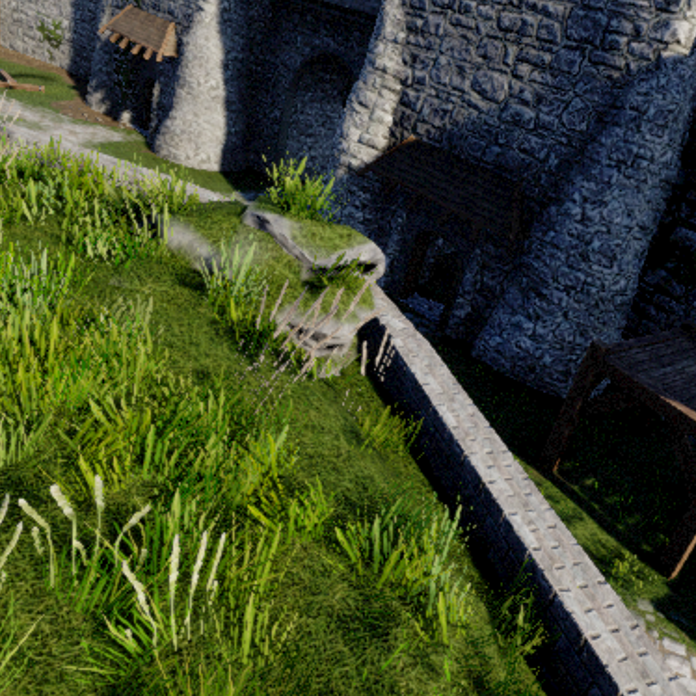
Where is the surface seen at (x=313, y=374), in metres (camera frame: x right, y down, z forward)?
(-0.34, 0.25, 6.47)

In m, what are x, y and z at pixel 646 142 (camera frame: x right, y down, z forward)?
(7.10, -4.89, 13.04)

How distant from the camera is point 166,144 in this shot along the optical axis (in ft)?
91.3

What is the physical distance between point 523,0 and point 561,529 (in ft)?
48.1

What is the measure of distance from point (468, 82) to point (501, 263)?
17.7 feet

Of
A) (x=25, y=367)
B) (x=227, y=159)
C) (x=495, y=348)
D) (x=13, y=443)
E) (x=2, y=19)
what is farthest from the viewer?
(x=2, y=19)

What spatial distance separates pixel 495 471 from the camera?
18.3ft

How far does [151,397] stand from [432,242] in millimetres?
16684

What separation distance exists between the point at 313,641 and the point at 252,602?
19.8 inches

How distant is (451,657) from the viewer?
4.04m

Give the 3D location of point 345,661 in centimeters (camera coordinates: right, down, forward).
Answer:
(1, 184, 381)

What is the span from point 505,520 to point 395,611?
1458 mm

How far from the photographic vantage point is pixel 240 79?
89.3 feet

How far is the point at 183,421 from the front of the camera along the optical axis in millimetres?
4800

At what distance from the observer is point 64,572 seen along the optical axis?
3.89 meters

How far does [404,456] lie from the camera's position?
623 cm

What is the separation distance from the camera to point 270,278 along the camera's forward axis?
7.35 metres

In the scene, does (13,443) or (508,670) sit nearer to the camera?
(508,670)

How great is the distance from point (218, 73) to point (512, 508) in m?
26.0

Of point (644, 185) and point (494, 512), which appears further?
point (644, 185)

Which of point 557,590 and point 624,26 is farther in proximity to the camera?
point 624,26

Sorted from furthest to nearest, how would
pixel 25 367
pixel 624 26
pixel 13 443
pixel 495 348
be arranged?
pixel 495 348
pixel 624 26
pixel 25 367
pixel 13 443

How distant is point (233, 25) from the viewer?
83.7ft
